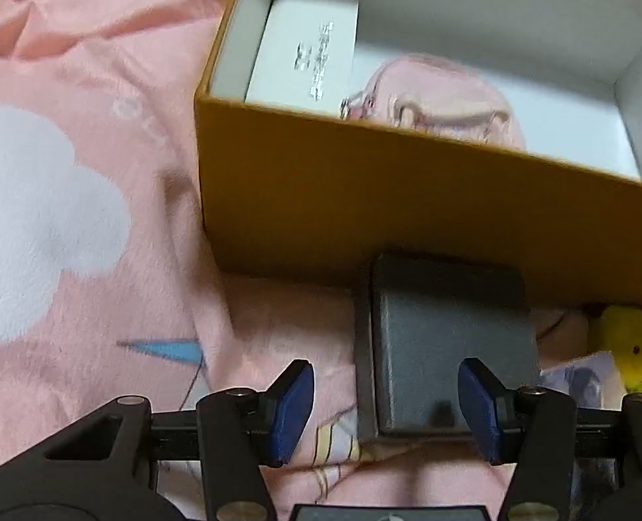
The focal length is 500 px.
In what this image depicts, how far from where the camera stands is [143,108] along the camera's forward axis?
0.664ft

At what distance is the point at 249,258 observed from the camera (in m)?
0.22

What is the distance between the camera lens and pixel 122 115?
18.8 cm

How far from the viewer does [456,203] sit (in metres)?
0.17

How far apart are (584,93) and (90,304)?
38.0 centimetres

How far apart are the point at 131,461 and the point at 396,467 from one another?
14.6 centimetres

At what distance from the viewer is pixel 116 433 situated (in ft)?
0.29

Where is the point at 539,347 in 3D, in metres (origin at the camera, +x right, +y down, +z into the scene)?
(0.113, 0.046, 0.238)

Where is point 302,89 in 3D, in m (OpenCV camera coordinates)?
(-0.012, -0.093, 0.260)

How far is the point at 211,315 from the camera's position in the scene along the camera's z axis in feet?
0.63

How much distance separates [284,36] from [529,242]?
7.58 inches

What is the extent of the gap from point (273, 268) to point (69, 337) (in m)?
0.12

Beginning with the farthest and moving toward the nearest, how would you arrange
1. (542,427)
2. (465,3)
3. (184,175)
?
1. (465,3)
2. (184,175)
3. (542,427)

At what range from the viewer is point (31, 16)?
24.8cm

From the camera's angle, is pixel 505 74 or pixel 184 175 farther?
pixel 505 74

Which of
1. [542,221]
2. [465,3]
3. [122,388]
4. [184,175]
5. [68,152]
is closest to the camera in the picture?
[122,388]

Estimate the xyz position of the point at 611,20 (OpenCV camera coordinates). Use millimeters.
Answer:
(214, -185, 294)

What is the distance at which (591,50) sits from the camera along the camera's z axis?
0.33 meters

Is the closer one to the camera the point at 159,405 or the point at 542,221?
the point at 159,405

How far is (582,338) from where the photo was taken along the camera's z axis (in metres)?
0.24

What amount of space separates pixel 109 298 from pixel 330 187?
0.08 meters

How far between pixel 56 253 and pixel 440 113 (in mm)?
179

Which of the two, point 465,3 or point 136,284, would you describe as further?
point 465,3
